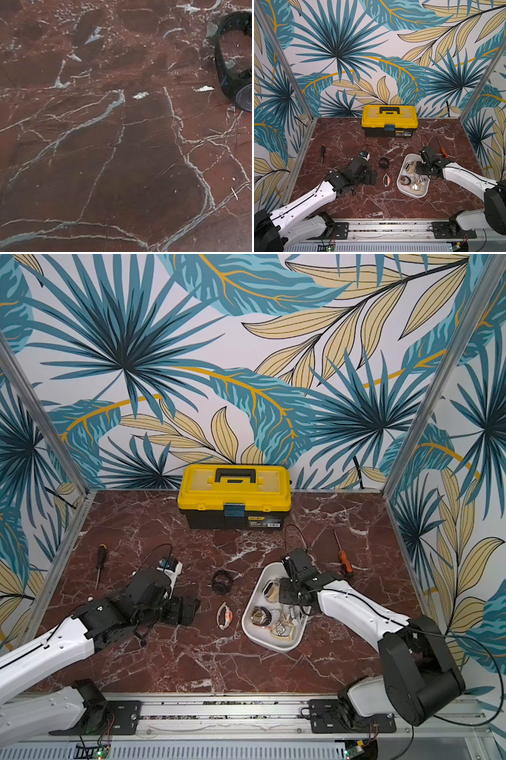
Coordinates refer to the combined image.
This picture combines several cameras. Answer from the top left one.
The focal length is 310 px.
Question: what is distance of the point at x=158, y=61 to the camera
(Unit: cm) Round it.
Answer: About 24 cm

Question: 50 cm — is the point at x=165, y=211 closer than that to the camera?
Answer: Yes

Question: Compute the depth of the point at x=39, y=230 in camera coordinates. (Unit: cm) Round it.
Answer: About 23 cm

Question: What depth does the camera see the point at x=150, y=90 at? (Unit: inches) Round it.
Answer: About 9 in

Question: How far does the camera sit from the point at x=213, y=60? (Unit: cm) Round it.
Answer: About 24 cm

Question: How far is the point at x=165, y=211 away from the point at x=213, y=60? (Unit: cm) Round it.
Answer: About 12 cm

